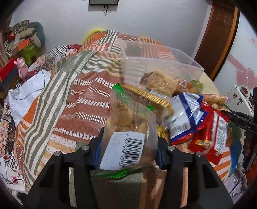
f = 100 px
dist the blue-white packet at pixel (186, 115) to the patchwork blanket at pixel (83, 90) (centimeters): 22.3
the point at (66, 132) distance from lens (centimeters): 14.3
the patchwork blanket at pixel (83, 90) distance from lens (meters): 0.219
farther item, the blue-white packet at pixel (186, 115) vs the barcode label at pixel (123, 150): blue-white packet
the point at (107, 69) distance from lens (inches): 10.4
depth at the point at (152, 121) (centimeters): 9.3
